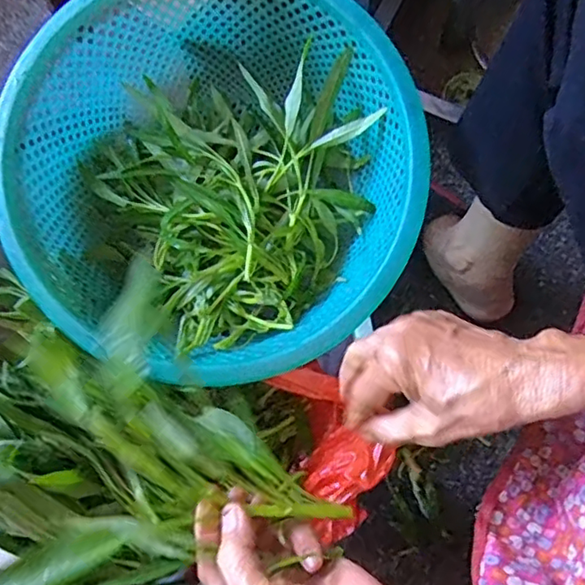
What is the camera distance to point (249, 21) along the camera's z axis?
0.514m

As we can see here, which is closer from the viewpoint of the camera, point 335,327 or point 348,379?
point 348,379

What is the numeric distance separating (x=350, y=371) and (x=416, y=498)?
320 mm

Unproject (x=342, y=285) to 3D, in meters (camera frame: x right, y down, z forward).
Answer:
(0.044, -0.006, 0.516)

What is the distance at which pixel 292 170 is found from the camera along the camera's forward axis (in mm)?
554

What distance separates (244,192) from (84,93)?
0.165 metres

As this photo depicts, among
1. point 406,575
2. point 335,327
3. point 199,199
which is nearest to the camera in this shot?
point 335,327

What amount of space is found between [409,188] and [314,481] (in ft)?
0.866

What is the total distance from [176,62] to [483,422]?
0.432 m

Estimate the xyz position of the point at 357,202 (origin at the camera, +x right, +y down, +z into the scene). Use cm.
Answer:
(5.9, -8.2, 53.7)

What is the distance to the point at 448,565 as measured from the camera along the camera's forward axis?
618 mm

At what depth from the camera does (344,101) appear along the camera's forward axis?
0.540m

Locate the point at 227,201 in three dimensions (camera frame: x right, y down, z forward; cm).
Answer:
(-5.9, -8.2, 52.6)

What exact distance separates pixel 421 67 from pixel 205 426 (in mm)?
588

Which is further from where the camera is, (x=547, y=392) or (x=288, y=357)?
(x=288, y=357)

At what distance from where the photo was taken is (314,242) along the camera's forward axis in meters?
0.555

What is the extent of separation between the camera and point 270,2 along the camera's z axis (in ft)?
1.622

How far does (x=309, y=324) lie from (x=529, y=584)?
0.785 ft

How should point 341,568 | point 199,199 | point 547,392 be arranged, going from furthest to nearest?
point 199,199
point 341,568
point 547,392

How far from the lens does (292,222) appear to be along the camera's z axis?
53.9 cm

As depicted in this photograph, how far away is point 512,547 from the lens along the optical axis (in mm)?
385

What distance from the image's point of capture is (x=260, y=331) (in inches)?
20.39
